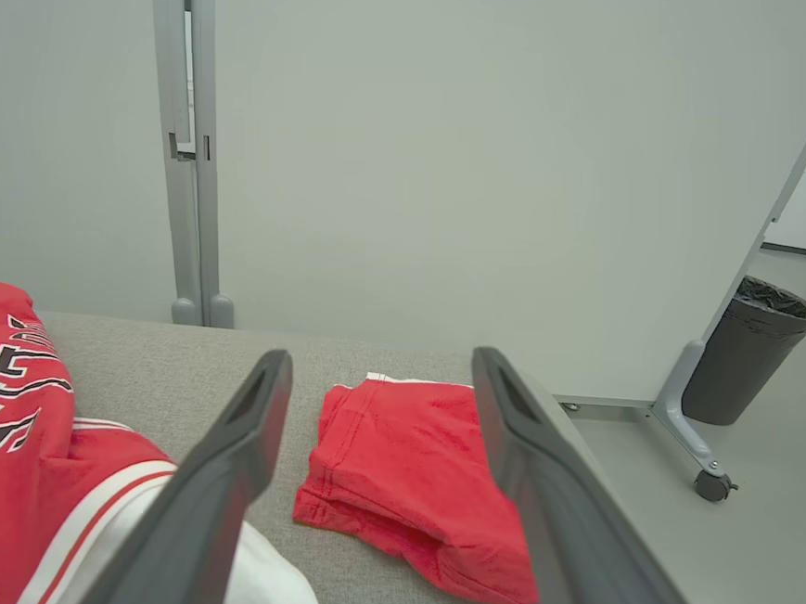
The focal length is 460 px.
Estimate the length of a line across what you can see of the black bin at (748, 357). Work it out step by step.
Physical size ≈ 34.1 cm
Opposite edges: (712, 423), (786, 292)
Size in the image = sqrt((786 - 712)^2 + (423 - 292)^2) = 150 px
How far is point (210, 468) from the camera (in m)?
0.074
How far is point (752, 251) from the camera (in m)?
0.803
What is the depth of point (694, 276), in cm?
82.3
